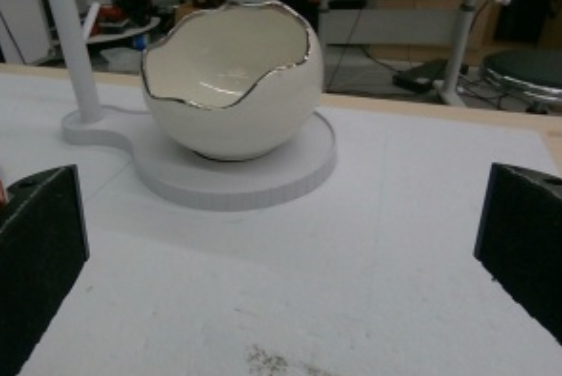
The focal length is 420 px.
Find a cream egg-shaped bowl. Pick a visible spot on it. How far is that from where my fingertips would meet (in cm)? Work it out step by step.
Where the fingertips would meet: at (268, 187), depth ≈ 11.2 cm
Cream egg-shaped bowl: at (233, 79), depth ≈ 35.8 cm
Ahead = object depth - fingertip depth = 35.8 - 11.2 = 24.6 cm
Right of the fingertips ≈ -1.1 cm
Down from the fingertips ≈ -7.9 cm
Total distance = sqrt(ahead^2 + right^2 + down^2) = sqrt(24.6^2 + (-1.1)^2 + (-7.9)^2) = 25.9 cm
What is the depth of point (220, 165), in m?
0.31
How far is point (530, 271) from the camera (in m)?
0.08
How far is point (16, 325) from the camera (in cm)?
6.5
